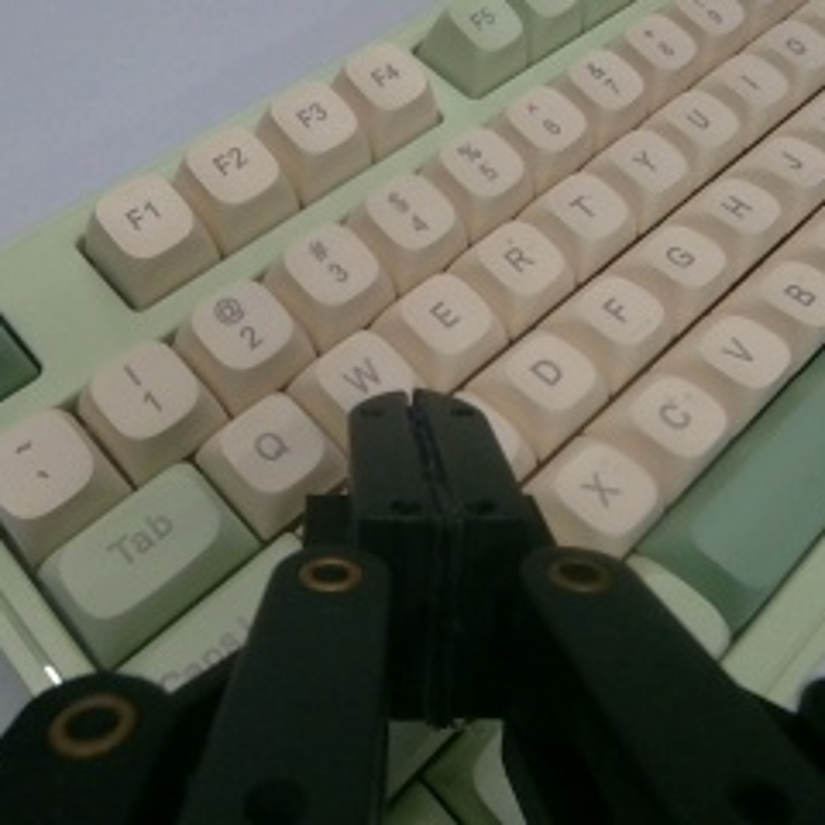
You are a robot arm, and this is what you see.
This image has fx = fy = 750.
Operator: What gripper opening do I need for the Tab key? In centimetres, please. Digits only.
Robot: 1.6
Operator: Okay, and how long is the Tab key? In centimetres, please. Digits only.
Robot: 2.5
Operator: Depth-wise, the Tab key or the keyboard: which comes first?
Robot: Tab key
